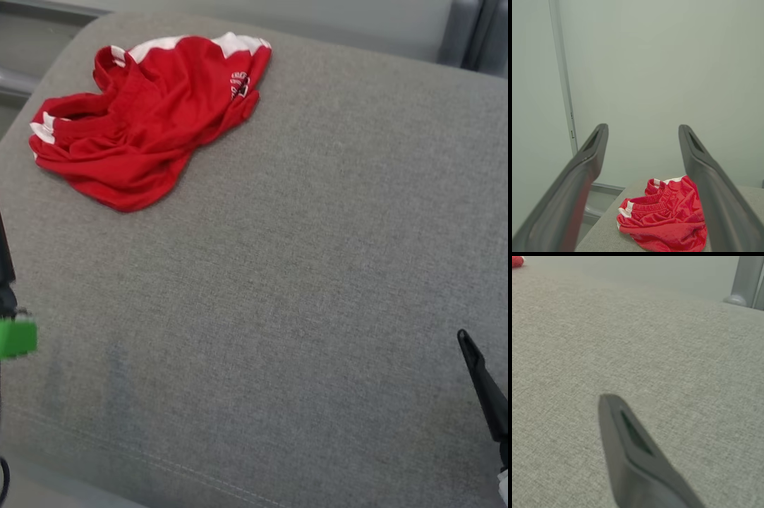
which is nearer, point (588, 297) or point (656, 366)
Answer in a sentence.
I'd say point (656, 366).
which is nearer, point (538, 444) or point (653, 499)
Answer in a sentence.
I'd say point (653, 499).
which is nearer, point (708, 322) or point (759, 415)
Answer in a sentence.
I'd say point (759, 415).
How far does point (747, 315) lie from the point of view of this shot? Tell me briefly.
Estimated at 15 inches.
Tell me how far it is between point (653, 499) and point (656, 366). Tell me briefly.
About 8 inches apart.
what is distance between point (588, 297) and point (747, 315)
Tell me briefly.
About 6 inches apart.
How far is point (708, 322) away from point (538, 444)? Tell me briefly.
About 8 inches.
